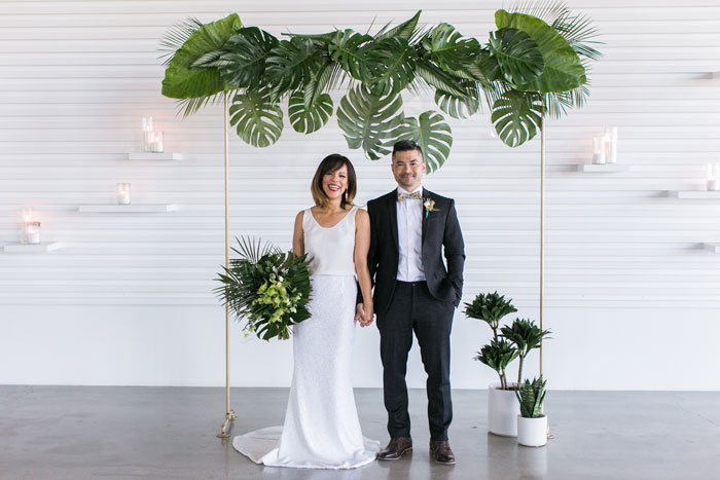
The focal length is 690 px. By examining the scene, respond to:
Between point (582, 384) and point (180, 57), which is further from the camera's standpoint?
point (582, 384)

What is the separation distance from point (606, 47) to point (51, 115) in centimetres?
411

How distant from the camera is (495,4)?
16.4 ft

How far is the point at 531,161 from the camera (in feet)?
16.7

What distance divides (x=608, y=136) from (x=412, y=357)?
2144 millimetres

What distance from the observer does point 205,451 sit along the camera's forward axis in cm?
389

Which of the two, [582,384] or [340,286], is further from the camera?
[582,384]

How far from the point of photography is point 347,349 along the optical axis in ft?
12.3

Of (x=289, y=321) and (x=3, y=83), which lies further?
(x=3, y=83)

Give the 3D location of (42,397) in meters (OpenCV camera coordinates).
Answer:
(-2.28, 1.13, 5.00)

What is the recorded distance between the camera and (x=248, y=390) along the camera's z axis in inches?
206

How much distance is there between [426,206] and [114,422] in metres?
2.43

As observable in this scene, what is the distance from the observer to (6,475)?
3.54 m

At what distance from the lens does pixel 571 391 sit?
5203 mm

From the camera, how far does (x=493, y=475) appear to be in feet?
11.6

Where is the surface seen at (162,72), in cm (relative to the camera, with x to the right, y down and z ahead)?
(-146, -124, 512)

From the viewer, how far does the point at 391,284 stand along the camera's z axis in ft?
12.3

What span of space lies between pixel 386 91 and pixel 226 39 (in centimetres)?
100

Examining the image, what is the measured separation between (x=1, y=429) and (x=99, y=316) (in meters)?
1.21

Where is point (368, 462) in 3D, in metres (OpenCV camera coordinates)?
(0.05, 1.17, 3.67)

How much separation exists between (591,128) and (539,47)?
1.30m
